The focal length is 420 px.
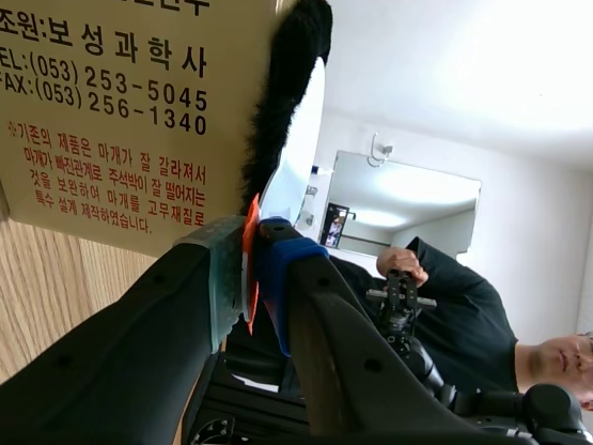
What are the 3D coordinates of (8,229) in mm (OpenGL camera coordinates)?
(-122, -3, -174)

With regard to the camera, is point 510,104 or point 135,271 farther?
point 510,104

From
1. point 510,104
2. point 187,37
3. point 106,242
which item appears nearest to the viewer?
point 187,37

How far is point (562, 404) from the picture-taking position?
2.549 ft

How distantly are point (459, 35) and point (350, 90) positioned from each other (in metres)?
0.708

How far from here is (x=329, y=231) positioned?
9.324 feet

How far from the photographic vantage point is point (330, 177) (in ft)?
8.525

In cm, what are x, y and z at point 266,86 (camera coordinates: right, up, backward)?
(-0.8, 3.8, -11.7)

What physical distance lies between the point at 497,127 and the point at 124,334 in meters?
2.421

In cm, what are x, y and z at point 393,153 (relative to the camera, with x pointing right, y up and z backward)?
(58.1, 41.3, -250.6)

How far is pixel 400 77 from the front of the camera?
6.407ft

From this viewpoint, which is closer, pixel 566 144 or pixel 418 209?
pixel 566 144

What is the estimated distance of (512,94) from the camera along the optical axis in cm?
184.7

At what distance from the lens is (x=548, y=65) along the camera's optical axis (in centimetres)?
160.0

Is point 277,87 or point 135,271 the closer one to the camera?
point 277,87

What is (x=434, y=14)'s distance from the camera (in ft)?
4.900

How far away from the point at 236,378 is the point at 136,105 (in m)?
0.715

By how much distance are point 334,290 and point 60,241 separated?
7.19 inches

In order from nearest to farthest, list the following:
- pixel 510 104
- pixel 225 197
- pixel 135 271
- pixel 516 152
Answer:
1. pixel 225 197
2. pixel 135 271
3. pixel 510 104
4. pixel 516 152

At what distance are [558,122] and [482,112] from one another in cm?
34.0

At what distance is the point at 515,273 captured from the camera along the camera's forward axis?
2398mm

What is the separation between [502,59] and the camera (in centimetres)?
163.5

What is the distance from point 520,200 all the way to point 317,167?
1.199 meters
